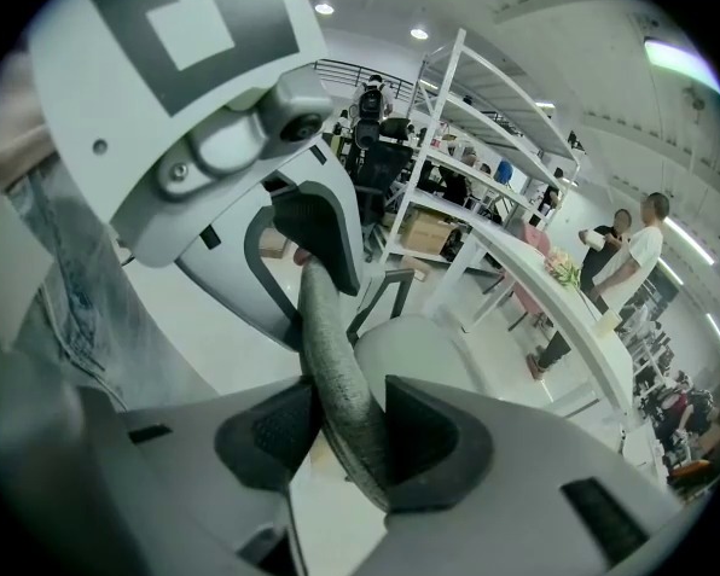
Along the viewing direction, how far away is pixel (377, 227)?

194.3 cm

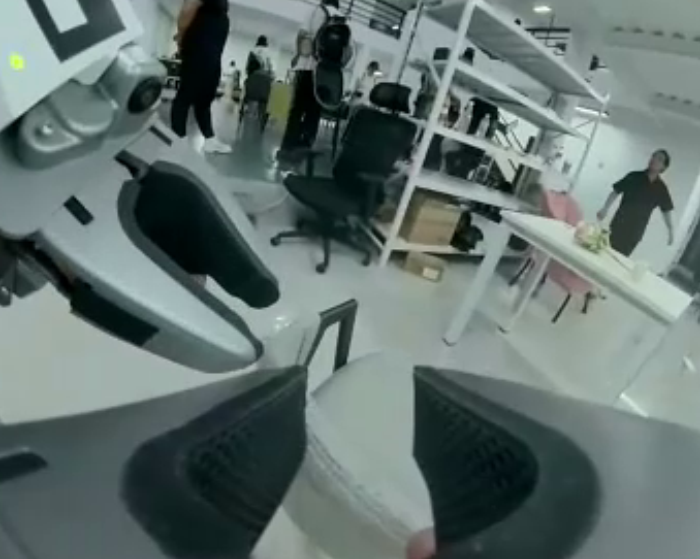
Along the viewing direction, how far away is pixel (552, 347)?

187.2 cm

